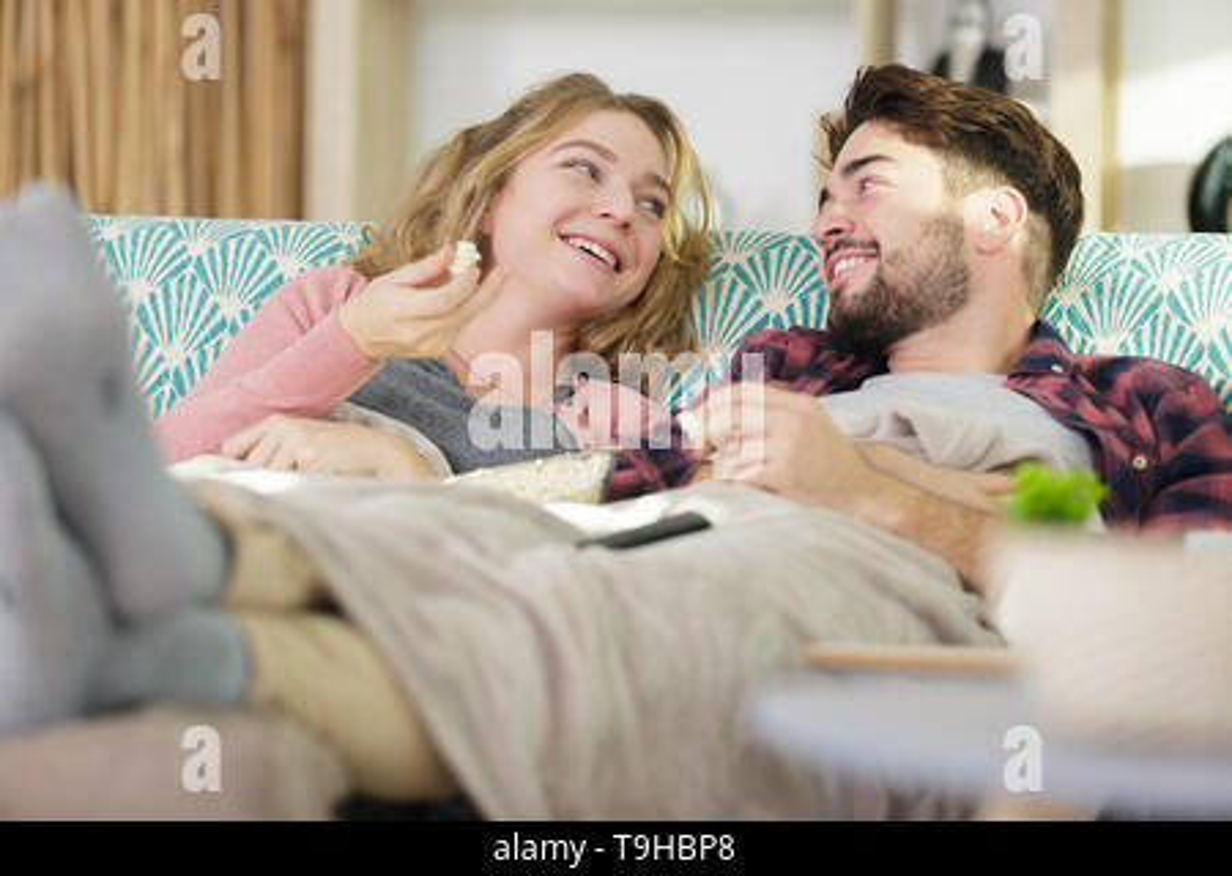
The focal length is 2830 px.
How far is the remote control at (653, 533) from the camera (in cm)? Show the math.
Edge pixels: (583, 547), (703, 516)
Physical size across the view ≈ 8.5 cm
Apparent size = √((703 − 583)² + (547 − 516)²) = 124 px
Depth = focal length × physical size ÷ apparent size = 2830 × 8.5 ÷ 124 = 194.0 cm
